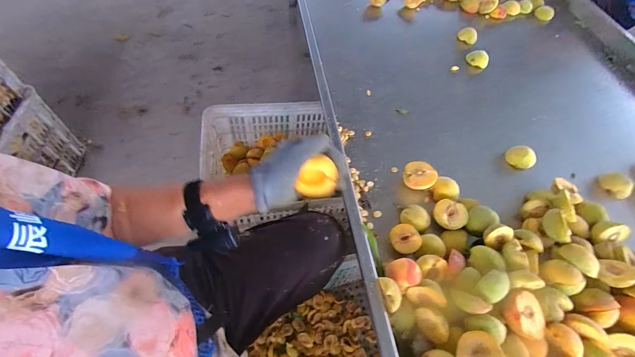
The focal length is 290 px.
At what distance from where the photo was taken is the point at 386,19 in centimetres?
99.3

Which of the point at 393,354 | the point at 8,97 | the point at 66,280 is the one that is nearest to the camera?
the point at 66,280

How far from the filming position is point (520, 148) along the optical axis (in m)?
0.70

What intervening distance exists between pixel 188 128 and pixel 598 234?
1.25 metres

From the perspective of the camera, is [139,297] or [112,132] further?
[112,132]

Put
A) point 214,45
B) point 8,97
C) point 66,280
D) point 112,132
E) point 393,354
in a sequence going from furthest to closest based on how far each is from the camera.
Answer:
point 214,45, point 112,132, point 8,97, point 393,354, point 66,280

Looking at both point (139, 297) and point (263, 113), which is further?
point (263, 113)

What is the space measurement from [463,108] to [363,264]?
0.54 meters

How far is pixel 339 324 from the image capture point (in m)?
0.82

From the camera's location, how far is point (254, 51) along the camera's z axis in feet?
4.97

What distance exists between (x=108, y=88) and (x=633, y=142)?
184.6cm

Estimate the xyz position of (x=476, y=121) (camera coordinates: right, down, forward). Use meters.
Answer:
(0.416, -0.150, 0.759)

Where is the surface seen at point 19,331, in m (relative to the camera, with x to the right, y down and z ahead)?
(-0.193, 0.099, 0.187)

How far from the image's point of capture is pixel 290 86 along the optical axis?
1.32 metres

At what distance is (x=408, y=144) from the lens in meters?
0.69

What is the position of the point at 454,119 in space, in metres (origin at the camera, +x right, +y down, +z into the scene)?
(0.357, -0.155, 0.756)

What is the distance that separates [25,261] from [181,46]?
1.58 m

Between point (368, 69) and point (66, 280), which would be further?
point (368, 69)

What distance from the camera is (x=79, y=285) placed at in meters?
0.22

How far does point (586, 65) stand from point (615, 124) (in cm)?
23.0

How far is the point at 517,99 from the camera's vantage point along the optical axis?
810 millimetres

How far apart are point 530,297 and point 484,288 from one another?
82mm

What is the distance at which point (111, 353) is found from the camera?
23.0 centimetres
